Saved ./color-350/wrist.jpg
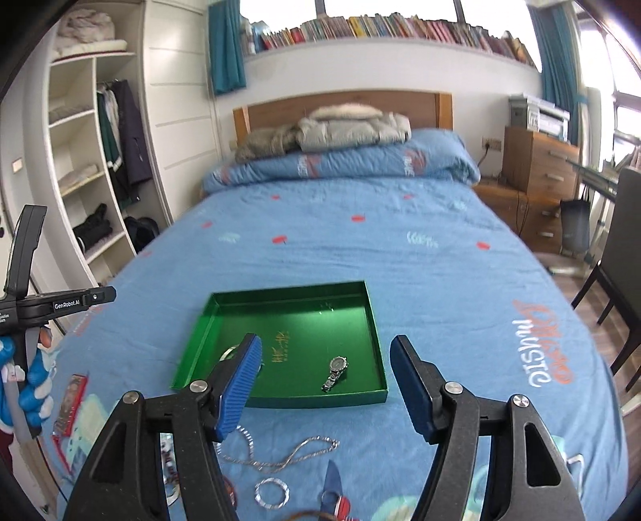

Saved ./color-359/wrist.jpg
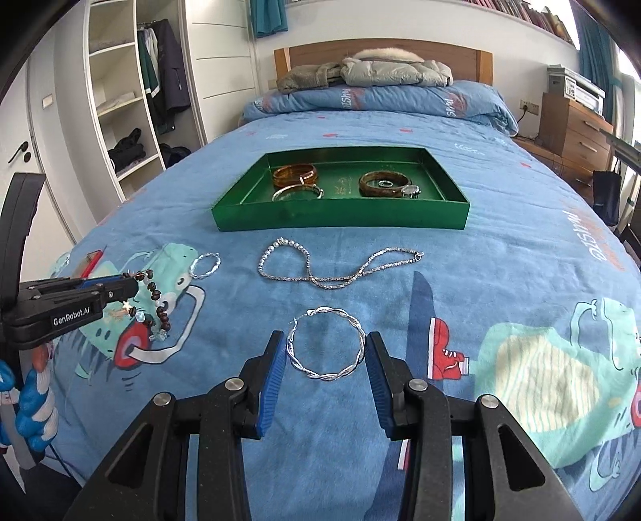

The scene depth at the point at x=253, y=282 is 22.3 centimeters.
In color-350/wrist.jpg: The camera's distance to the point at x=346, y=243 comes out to 62.7 centimeters.
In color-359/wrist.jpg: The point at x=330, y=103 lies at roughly 109.3 centimeters from the camera.
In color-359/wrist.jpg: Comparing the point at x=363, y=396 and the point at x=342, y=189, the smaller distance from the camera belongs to the point at x=363, y=396.
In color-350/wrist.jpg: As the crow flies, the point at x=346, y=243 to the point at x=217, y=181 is 105.2 centimeters.
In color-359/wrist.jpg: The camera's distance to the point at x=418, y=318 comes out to 17.4 centimeters.
